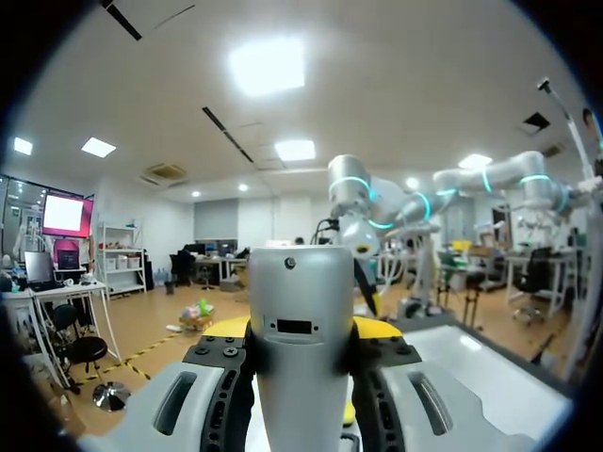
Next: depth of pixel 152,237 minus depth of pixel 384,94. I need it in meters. Approximately 2.22 meters
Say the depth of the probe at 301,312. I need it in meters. Approximately 0.07 meters
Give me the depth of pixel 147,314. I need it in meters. Approximately 2.16 meters
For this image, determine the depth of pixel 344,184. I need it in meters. Approximately 0.44 meters
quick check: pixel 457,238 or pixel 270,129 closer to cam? Pixel 270,129
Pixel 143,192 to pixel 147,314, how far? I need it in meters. Approximately 3.08 meters
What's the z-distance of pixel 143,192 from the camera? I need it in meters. Approximately 3.60 meters
